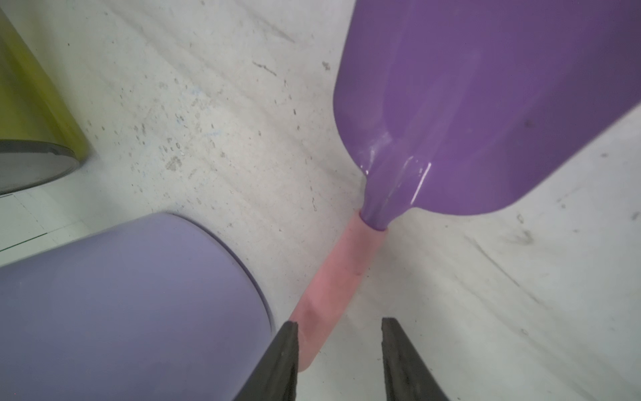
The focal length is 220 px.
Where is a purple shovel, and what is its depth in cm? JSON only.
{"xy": [485, 104], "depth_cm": 7.1}
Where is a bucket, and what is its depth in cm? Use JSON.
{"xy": [121, 295], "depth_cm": 10.9}
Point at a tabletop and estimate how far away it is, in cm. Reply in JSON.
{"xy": [214, 114], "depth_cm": 11.6}
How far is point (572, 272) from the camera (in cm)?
8.0
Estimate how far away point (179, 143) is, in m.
0.136
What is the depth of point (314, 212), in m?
0.114
